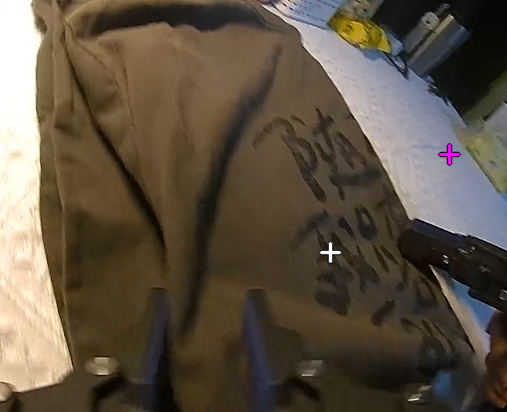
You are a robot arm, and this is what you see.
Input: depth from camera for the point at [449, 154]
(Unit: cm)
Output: Approximately 45.5cm.
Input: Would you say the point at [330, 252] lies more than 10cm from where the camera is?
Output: Yes.
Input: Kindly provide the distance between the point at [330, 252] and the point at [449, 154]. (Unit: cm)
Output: Approximately 37.0cm.
